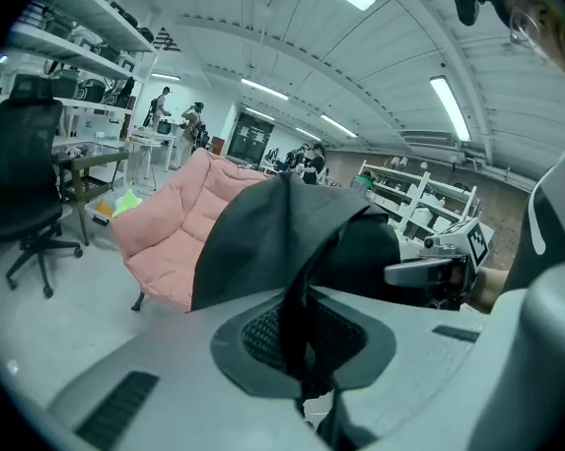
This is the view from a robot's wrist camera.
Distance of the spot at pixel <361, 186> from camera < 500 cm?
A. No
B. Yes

B

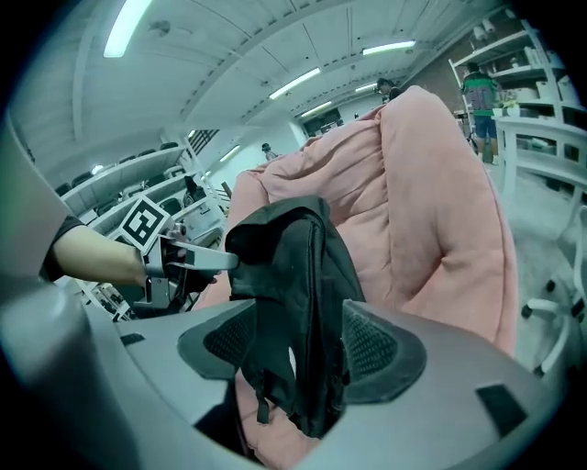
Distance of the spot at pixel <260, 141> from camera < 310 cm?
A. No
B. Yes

A

